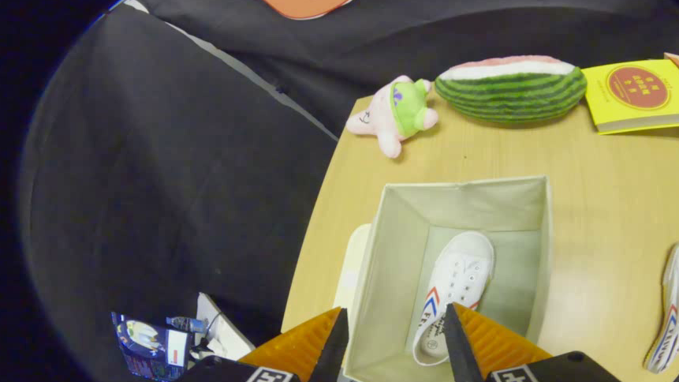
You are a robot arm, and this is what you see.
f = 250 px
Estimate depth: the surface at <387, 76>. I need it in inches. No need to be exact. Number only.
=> 27
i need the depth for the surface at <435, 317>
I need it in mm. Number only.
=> 269
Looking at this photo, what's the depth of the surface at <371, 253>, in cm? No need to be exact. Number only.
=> 28
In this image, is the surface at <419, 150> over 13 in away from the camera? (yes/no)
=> yes
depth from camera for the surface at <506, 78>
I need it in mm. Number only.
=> 302
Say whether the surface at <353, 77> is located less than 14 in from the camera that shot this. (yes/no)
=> no
